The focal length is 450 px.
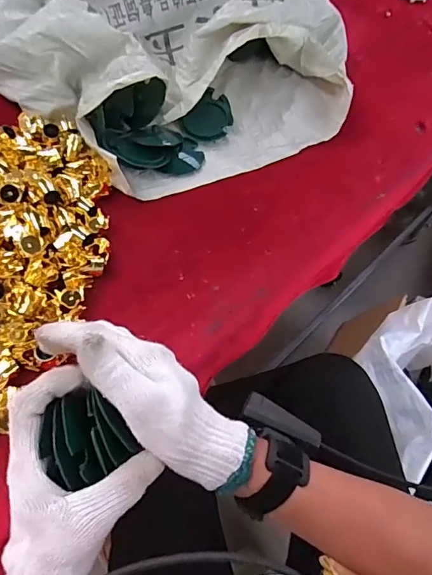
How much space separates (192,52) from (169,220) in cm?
27.4

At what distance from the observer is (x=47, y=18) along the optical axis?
1.874 ft

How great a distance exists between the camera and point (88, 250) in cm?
51.4

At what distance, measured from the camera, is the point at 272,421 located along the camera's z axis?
393 mm

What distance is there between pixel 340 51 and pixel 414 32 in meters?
0.268

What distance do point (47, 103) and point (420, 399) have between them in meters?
0.694

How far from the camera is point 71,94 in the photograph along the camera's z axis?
0.610m

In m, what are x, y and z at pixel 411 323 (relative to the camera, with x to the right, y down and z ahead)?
(0.329, 0.061, 0.759)

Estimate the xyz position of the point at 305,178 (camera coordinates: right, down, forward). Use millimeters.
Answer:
(124, -151, 620)

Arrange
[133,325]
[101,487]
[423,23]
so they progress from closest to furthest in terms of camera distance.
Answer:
[101,487] < [133,325] < [423,23]

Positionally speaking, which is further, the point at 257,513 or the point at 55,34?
the point at 55,34

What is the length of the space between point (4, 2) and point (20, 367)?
51.9cm

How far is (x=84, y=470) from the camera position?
0.322 m

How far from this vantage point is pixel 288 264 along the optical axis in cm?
56.2

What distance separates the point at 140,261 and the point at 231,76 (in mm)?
387

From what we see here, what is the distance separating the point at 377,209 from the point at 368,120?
0.523 ft

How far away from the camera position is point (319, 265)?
60.9 cm

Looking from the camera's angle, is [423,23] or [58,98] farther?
[423,23]

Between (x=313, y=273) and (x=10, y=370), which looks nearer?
(x=10, y=370)

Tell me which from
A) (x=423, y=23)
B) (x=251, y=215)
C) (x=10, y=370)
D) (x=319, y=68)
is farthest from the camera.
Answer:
(x=423, y=23)

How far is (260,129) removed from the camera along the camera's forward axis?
0.675 metres

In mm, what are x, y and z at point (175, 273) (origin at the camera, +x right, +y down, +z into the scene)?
(-47, -17, 529)

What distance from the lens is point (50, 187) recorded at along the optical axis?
527 mm
